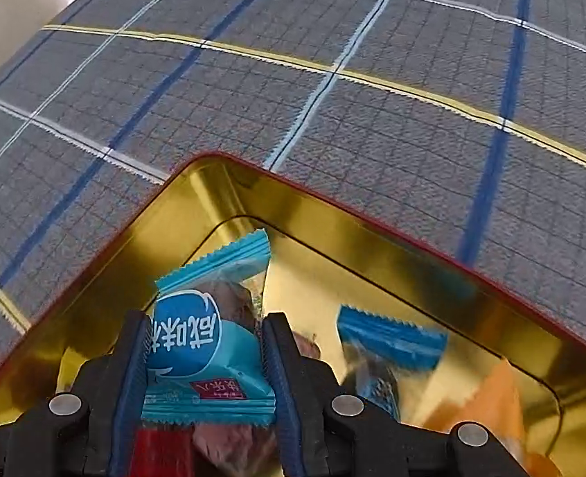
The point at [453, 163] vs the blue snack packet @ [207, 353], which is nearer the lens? the blue snack packet @ [207, 353]
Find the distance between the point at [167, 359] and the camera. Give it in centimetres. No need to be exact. approximately 10 centimetres
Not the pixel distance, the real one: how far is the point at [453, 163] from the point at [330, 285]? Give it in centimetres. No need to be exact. approximately 9 centimetres
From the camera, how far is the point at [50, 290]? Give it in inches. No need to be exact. approximately 8 inches
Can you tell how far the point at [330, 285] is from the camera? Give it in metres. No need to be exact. approximately 0.18 metres
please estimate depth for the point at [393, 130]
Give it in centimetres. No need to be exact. approximately 21 centimetres
